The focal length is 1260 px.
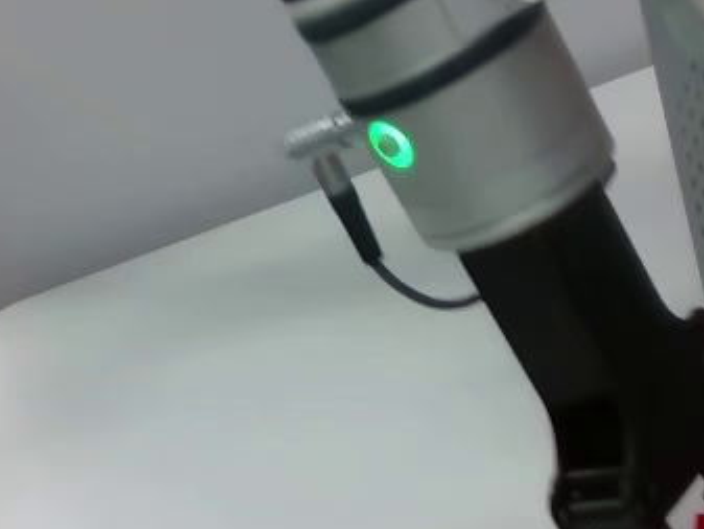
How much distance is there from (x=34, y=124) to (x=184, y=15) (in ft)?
0.37

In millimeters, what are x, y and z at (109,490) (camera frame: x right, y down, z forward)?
(-109, 101, 561)

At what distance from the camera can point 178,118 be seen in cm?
76.9

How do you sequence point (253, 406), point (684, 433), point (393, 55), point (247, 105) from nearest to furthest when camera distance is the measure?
point (393, 55), point (684, 433), point (253, 406), point (247, 105)

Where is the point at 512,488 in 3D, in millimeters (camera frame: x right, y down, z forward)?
(61, 85, 481)

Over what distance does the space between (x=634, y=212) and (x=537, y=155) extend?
342mm

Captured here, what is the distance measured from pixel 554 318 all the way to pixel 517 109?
0.06 m

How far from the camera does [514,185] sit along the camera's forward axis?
0.31 metres

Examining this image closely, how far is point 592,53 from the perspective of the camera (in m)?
0.80

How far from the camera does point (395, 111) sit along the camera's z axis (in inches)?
11.96

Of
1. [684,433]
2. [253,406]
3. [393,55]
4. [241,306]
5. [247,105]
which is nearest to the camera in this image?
[393,55]

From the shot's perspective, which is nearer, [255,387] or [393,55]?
[393,55]

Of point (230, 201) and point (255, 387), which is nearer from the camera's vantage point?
point (255, 387)

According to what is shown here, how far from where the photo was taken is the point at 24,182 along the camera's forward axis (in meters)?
0.77

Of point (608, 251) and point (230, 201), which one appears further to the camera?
point (230, 201)

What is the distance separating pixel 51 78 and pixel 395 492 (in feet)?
1.23

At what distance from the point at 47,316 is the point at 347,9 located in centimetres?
48.6

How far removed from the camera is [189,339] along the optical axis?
2.160ft

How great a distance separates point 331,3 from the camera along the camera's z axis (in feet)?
0.95

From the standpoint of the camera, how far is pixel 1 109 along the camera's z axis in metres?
0.75

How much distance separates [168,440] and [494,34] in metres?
0.34

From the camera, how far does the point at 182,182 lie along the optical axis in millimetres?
788

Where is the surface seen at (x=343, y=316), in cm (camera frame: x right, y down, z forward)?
(-0.4, 2.6, 63.0)
